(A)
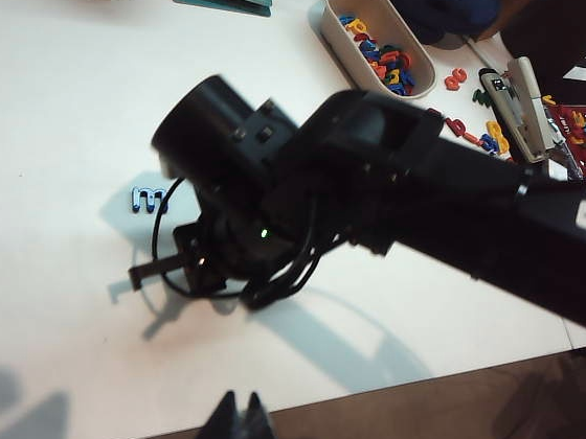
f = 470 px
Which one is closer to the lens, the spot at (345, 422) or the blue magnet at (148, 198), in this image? the blue magnet at (148, 198)
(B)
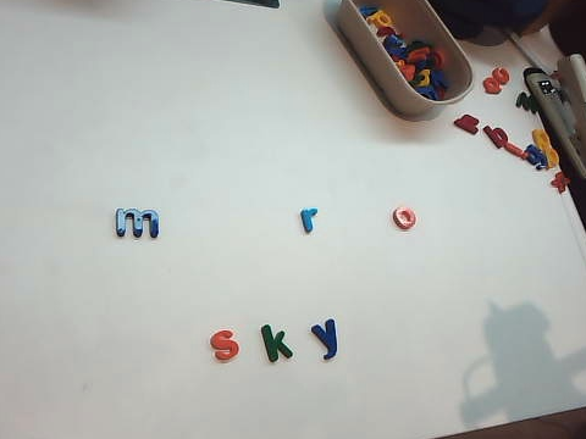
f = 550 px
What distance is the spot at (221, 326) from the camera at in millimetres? 462 millimeters
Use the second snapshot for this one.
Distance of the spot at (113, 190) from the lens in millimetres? 477 millimeters
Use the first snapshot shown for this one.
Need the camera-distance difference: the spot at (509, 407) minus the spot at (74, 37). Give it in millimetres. 962 millimeters
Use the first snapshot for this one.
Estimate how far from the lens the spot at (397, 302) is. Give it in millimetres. 545 millimeters
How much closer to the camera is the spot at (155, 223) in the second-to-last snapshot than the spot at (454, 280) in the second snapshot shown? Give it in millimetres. 131 millimeters
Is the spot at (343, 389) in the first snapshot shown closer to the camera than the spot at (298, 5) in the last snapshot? yes
